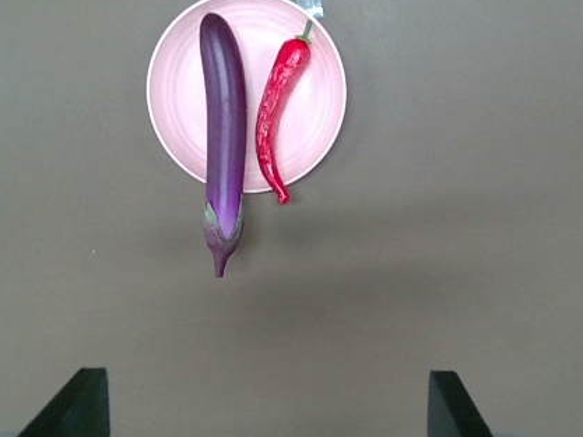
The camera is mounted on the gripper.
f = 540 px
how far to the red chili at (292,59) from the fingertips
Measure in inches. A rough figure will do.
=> roughly 16 in
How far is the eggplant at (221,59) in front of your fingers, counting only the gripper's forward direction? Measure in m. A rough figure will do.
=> About 0.36 m along the axis.
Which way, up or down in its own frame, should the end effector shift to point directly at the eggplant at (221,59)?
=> The gripper should go up.
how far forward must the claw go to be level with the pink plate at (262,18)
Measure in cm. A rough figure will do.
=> 39 cm.
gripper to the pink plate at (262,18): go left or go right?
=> left
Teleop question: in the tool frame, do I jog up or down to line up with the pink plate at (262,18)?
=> It's up in the gripper's frame.
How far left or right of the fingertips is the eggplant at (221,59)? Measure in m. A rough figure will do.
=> From here, 0.07 m left.
